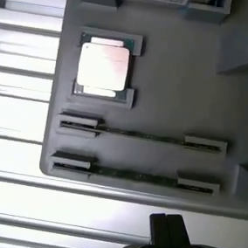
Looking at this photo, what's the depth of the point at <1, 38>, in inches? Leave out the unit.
12.7
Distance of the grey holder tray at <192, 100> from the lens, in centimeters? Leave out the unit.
30.5
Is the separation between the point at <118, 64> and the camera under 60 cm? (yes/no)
yes
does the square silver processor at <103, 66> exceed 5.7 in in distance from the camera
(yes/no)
yes
